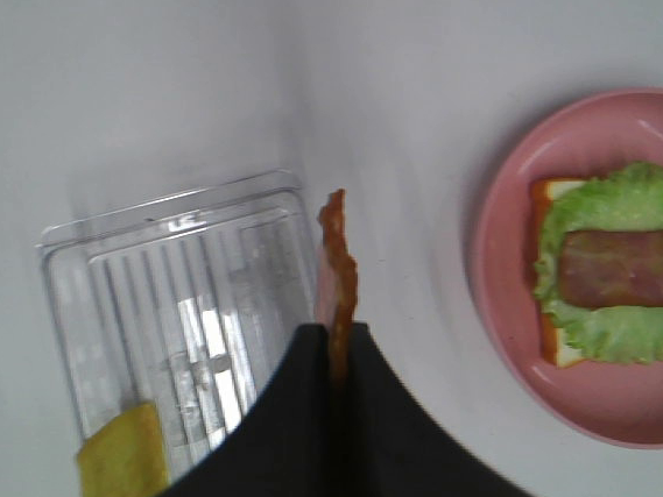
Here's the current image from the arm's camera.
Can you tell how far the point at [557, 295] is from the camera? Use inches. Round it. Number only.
13
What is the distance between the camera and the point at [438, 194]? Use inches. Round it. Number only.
14
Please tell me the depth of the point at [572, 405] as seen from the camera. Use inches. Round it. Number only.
14
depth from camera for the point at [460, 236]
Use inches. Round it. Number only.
14
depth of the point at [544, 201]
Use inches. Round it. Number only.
13
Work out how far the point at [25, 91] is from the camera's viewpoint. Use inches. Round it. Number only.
13
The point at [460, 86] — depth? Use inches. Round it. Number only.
14
